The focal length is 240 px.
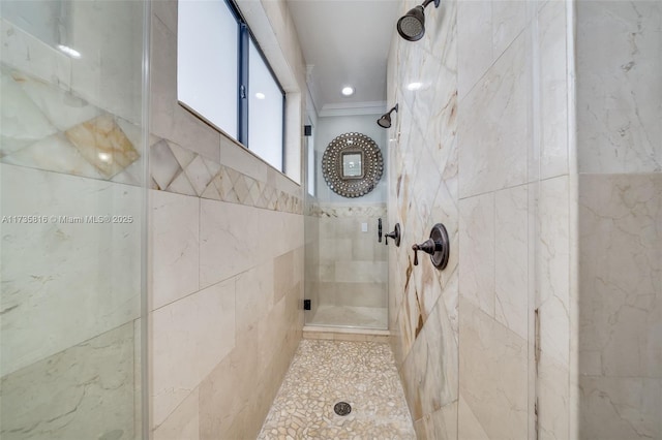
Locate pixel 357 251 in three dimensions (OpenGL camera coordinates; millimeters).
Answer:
(300, -358, -2779)

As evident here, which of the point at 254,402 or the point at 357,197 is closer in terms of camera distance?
the point at 254,402

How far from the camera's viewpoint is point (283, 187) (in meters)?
1.62

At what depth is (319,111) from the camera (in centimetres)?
283

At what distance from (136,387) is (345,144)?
265cm

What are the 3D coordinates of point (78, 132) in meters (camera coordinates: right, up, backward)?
(-0.46, 0.16, -0.45)

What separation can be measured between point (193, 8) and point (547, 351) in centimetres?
150

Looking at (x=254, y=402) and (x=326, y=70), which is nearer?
(x=254, y=402)

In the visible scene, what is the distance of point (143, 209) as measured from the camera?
1.87ft

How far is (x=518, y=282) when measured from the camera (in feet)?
1.61

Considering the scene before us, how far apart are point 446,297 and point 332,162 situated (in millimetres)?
2216

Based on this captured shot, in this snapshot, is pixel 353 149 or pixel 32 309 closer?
pixel 32 309

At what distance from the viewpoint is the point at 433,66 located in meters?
0.97

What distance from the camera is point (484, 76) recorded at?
61cm

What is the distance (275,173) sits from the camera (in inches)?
57.7

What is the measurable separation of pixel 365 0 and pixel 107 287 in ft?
6.84

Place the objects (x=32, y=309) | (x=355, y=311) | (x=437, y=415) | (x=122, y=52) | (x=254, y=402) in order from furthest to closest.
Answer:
(x=355, y=311)
(x=254, y=402)
(x=437, y=415)
(x=122, y=52)
(x=32, y=309)

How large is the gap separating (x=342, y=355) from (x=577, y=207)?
1920 mm

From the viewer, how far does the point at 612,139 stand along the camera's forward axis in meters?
0.35

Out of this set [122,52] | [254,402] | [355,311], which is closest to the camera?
[122,52]

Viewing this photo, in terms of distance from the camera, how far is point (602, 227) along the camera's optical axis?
35cm

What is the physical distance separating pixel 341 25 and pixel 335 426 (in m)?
2.60

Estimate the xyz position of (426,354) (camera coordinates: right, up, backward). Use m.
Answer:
(0.41, -0.58, -1.05)
